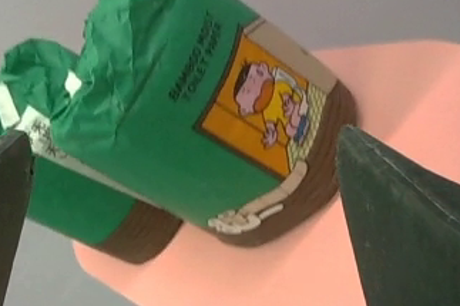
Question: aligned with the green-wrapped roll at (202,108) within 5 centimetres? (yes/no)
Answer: no

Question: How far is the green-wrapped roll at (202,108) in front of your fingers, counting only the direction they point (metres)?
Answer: 0.057

